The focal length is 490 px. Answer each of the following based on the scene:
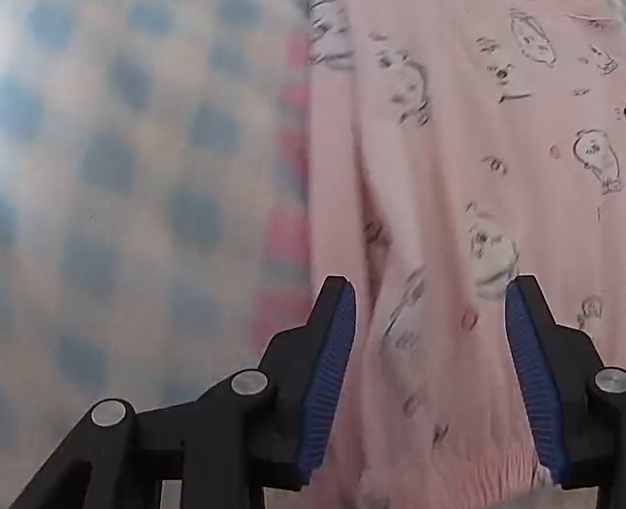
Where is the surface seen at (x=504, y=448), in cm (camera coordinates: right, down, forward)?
(6.7, 7.6, 16.4)

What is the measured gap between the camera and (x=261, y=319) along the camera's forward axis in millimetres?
148

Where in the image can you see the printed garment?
(478, 131)

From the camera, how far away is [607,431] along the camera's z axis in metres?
0.065

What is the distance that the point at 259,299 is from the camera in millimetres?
149

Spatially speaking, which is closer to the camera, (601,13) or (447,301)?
(447,301)

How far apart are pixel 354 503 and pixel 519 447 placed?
68mm

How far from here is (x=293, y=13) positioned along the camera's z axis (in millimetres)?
181

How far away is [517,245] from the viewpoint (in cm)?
18.9

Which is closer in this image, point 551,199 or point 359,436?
point 359,436

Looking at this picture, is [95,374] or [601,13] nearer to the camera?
[95,374]

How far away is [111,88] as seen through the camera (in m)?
0.130

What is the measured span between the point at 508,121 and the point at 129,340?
0.622 feet

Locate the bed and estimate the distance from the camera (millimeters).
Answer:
(44, 115), 117 millimeters

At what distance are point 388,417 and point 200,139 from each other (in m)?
0.104

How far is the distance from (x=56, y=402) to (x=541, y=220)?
198mm

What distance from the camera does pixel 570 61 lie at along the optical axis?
0.906 ft

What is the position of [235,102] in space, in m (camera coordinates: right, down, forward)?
(-0.027, -0.049, 0.155)

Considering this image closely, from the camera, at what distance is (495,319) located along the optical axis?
0.175 metres
